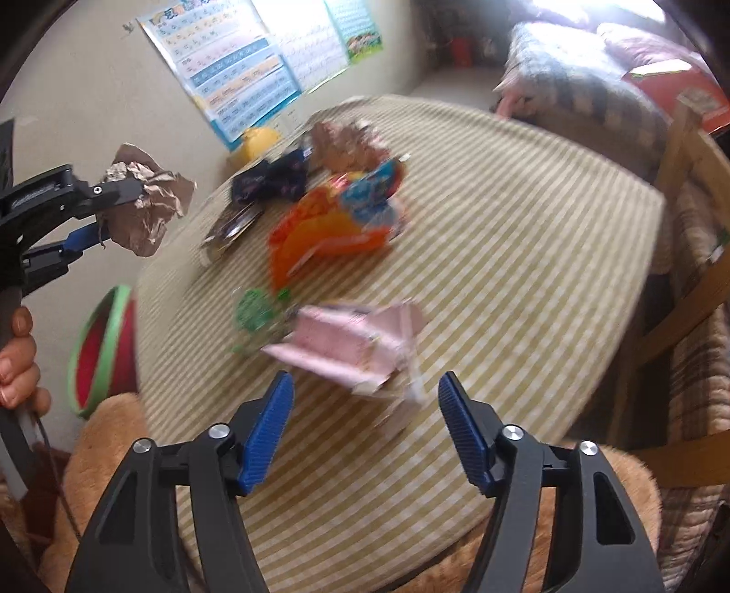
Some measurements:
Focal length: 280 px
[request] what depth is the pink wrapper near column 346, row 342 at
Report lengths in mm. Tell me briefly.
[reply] Looks like 147 mm.
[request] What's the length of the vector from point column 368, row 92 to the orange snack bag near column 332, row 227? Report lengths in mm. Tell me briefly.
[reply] Estimated: 1372 mm.
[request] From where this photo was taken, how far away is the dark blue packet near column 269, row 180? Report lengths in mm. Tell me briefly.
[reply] The camera is 295 mm from the dark blue packet near column 269, row 180.
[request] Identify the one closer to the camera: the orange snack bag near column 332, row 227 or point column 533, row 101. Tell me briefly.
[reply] The orange snack bag near column 332, row 227, by the look of it.
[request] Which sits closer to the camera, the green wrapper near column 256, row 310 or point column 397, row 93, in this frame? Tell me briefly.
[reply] Looks like the green wrapper near column 256, row 310.
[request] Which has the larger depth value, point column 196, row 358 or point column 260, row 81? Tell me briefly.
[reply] The more distant is point column 260, row 81.
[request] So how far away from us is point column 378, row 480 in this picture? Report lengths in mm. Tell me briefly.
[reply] 134 mm from the camera.
